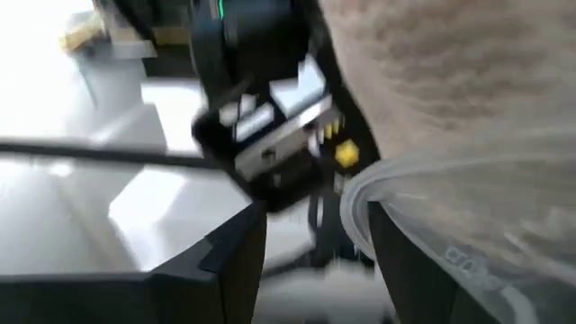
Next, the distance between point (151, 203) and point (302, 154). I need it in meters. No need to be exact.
Estimated: 1.43 m.
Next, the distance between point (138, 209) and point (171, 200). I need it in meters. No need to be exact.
Estimated: 0.16 m.
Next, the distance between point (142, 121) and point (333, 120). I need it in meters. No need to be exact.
Estimated: 3.34 m.
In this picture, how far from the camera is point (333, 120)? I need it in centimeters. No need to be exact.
Point (333, 120) sits about 12 cm away.
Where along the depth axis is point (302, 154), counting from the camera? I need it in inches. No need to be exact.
5 in, roughly.
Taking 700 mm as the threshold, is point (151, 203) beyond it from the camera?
Yes
